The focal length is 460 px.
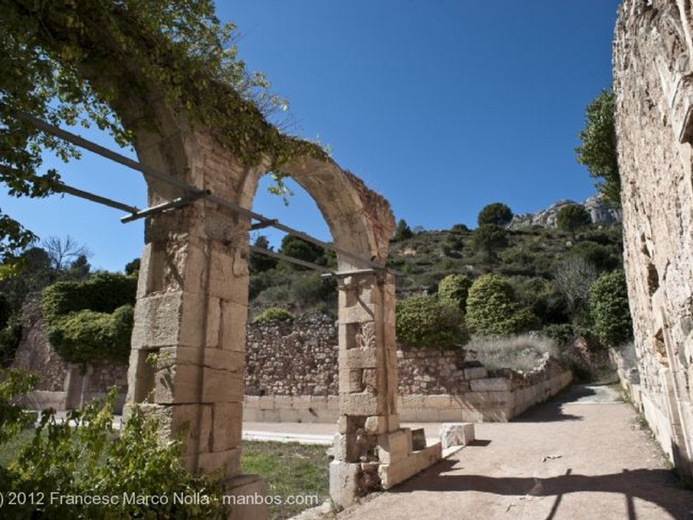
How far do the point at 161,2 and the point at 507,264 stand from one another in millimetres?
43911

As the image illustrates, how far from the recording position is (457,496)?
5.64m

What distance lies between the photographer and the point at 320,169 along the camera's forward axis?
22.3ft

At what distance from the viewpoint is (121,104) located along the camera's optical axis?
443 cm

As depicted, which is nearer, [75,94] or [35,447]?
[35,447]

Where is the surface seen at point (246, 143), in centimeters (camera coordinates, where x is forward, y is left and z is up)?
(498, 107, 125)

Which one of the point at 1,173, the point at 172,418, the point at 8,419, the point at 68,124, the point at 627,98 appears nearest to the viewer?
the point at 8,419

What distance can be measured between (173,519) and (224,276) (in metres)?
2.04

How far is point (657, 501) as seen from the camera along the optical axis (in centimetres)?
484

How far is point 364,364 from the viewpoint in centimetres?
683

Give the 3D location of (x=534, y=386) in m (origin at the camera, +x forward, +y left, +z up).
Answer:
(14.16, -5.90, -3.97)

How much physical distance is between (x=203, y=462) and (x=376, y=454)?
10.5 feet

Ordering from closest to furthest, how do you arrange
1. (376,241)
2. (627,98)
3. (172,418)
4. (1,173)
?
(1,173) → (172,418) → (627,98) → (376,241)

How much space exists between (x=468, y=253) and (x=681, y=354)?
48.7m

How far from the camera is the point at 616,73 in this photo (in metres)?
7.50

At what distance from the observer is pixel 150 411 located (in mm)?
3814

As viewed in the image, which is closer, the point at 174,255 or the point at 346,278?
the point at 174,255

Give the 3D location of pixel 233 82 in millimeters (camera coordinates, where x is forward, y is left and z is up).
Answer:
(4971, 1205, 1900)

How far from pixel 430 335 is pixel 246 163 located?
9.53 m

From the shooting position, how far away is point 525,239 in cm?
5317

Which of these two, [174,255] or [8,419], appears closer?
[8,419]

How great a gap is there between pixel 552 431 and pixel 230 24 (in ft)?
31.8

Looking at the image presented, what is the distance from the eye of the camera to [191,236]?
13.8 feet
